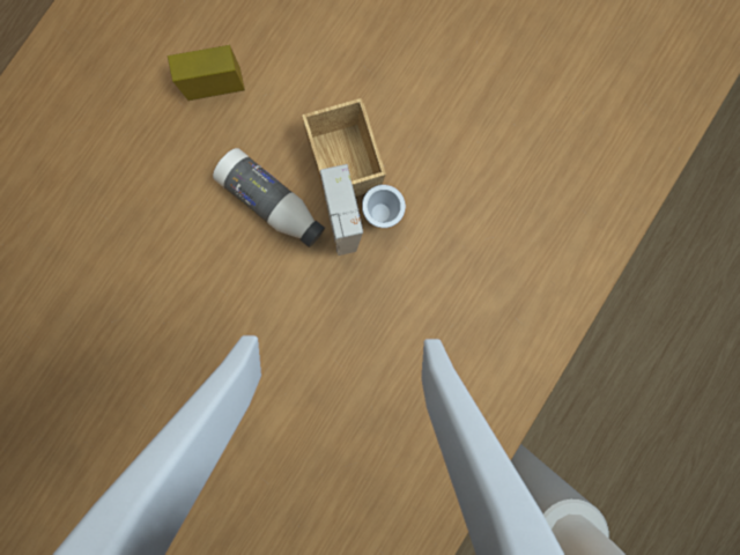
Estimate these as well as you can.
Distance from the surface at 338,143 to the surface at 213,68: 6.2 inches
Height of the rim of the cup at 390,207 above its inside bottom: 1.7 inches
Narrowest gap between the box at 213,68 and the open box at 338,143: 3.6 inches
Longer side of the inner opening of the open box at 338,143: 3.1 inches
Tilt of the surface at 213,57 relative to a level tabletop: 0°
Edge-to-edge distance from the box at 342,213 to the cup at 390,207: 0.6 inches
